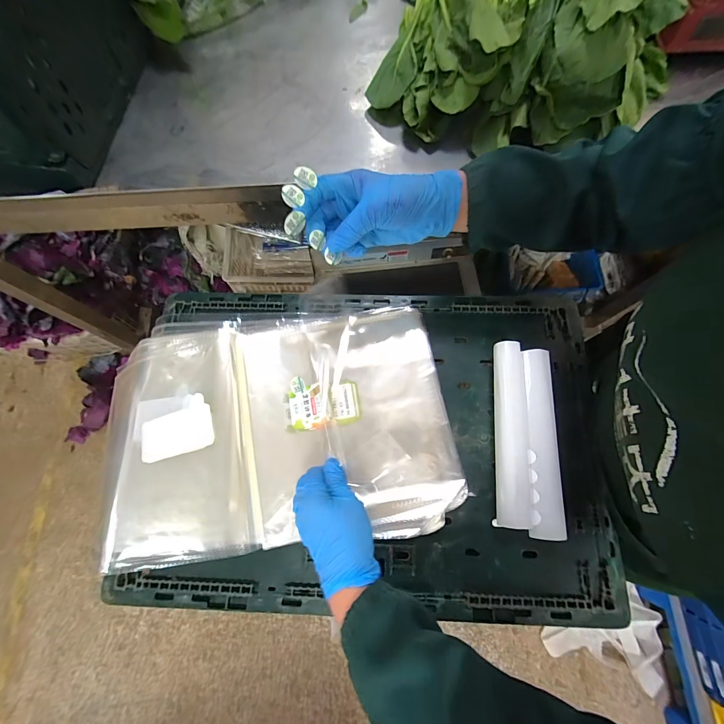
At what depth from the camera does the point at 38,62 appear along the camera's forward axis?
449 millimetres

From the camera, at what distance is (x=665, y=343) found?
0.228m

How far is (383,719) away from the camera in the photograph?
9.16 inches

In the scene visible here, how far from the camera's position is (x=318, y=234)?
1.056ft

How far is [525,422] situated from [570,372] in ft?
0.369

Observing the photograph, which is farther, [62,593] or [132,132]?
[62,593]

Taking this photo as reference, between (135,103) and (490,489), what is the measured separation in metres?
0.900

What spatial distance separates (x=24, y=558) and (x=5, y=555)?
0.085 metres

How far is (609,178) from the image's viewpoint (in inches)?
11.79

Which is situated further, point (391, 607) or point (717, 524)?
point (391, 607)

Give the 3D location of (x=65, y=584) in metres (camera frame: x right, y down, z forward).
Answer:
(-1.012, 0.761, 1.104)

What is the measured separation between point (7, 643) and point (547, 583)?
66.97 inches

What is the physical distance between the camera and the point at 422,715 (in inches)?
8.35

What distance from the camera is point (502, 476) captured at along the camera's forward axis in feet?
1.223

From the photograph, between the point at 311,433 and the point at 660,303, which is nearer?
the point at 660,303

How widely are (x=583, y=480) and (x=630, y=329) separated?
0.209m

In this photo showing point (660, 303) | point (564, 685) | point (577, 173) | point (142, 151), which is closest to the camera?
point (660, 303)

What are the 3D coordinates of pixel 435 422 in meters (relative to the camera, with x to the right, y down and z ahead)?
(0.092, 0.076, 0.404)

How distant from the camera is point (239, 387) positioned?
16.35 inches

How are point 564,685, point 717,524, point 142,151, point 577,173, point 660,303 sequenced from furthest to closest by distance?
1. point 564,685
2. point 142,151
3. point 577,173
4. point 660,303
5. point 717,524

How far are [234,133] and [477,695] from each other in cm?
82.1

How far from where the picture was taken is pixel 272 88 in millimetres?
634

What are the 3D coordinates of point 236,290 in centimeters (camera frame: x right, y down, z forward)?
(-39.8, -22.7, 102.8)
